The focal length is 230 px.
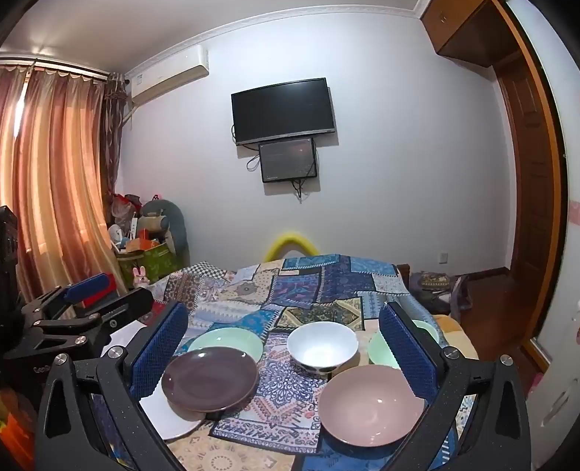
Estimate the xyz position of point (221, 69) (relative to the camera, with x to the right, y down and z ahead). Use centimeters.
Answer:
(-56.7, -142.7, 151.6)

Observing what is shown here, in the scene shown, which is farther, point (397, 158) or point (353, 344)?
point (397, 158)

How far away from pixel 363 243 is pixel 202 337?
1422mm

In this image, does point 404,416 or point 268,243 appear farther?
point 268,243

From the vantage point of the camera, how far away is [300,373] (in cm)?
39.1

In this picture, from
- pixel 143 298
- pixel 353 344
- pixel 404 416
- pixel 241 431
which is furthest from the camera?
pixel 353 344

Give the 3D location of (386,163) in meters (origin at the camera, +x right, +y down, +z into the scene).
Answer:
(0.710, -0.532, 1.527)

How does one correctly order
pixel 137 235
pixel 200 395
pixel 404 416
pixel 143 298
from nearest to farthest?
pixel 143 298 → pixel 404 416 → pixel 200 395 → pixel 137 235

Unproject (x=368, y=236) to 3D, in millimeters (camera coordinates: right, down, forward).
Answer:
(598, 2, 1671)

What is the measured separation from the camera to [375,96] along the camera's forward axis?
141.3 centimetres

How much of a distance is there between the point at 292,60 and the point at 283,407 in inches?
79.55

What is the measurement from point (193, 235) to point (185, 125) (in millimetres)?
979

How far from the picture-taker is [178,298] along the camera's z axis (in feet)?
3.363

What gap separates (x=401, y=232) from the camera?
5.334 feet

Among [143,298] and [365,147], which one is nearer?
[143,298]

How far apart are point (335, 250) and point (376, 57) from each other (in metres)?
1.637

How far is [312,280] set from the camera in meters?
0.907

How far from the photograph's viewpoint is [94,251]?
1.349 m

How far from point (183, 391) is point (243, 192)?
60.85 inches

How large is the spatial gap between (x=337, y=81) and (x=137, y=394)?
1.893 meters

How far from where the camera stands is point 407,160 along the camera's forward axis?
1.493 meters

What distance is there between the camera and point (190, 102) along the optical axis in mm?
1620

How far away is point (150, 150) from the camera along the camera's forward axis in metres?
1.763
